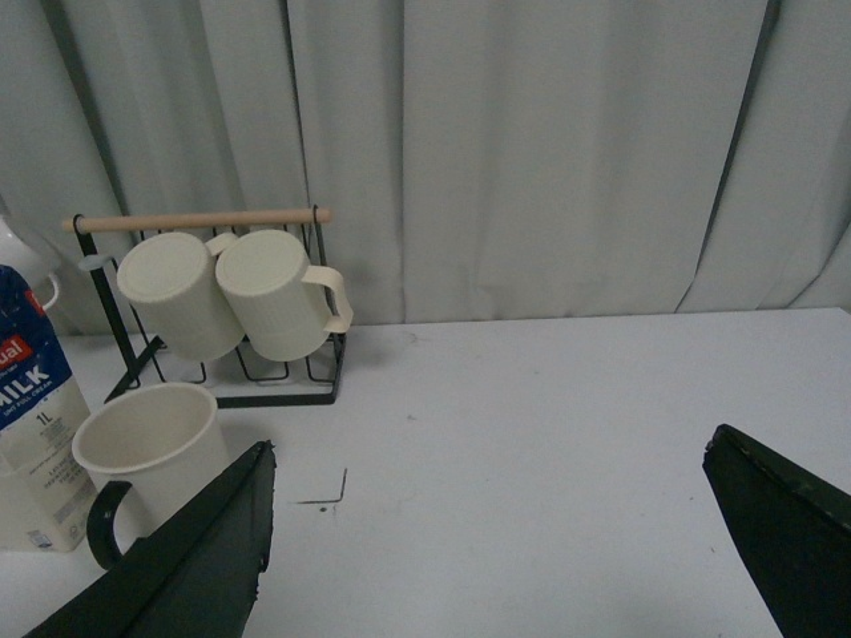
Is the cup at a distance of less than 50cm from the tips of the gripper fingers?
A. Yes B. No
A. Yes
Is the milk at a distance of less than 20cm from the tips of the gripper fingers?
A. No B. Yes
A. No
